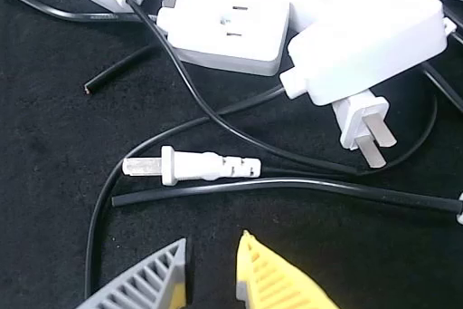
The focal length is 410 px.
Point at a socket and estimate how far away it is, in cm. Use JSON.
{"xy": [226, 24], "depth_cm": 17.4}
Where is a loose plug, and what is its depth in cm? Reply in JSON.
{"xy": [194, 166], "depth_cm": 16.2}
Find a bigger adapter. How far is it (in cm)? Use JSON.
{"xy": [371, 33], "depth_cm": 14.0}
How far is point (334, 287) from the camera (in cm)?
15.4
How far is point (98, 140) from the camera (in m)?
0.19
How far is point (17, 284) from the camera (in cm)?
16.9
